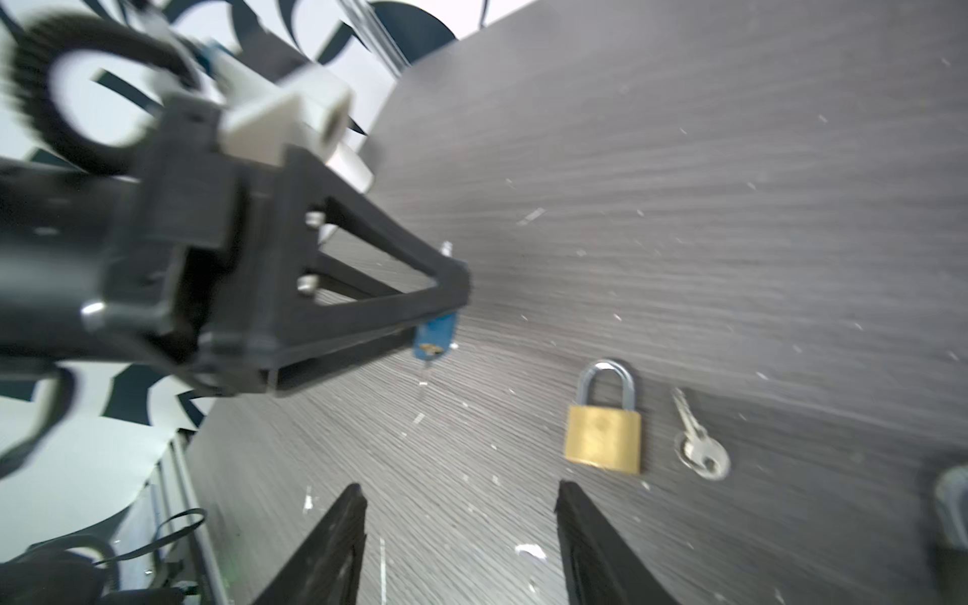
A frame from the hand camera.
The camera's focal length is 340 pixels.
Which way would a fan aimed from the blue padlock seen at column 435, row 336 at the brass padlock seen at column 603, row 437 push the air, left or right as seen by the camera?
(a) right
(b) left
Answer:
(a)
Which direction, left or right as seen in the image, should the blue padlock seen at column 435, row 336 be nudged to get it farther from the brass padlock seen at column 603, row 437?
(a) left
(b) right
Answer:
(a)
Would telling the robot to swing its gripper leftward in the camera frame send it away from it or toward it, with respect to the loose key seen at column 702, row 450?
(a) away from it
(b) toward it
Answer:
(a)
